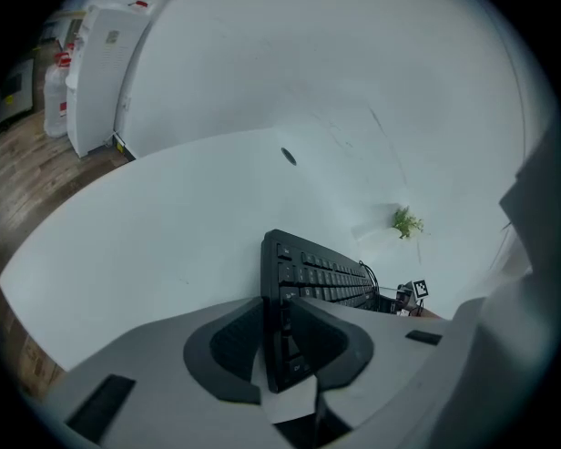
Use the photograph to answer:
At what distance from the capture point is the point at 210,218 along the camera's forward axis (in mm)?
147

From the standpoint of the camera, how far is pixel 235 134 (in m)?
0.244

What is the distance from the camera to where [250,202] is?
20.3 cm

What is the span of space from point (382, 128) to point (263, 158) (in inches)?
17.49

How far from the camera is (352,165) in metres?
0.464

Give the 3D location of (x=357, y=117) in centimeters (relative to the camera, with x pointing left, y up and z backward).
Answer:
(-25.8, 36.0, -35.8)

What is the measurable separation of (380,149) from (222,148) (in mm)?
522

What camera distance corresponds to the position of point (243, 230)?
174 mm

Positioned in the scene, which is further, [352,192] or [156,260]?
[352,192]

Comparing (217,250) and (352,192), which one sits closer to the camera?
(217,250)

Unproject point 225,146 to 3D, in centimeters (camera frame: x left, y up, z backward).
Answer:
(9.3, 13.3, -20.6)

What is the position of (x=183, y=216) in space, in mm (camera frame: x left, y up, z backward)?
(100, 9, -124)

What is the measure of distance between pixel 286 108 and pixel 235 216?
1.456 ft

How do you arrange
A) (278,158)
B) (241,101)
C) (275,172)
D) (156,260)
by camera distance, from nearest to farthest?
(156,260)
(275,172)
(278,158)
(241,101)

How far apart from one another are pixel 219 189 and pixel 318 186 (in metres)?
0.409

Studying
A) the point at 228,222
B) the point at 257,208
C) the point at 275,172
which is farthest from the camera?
the point at 275,172

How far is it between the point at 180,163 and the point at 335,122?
0.478 m

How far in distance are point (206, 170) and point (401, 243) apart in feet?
3.070

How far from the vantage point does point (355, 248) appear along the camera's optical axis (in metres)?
0.606

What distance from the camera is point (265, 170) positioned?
0.262m

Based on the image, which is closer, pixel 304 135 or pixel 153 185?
pixel 153 185

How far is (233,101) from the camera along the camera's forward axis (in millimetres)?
375

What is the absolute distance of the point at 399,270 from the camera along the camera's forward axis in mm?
779
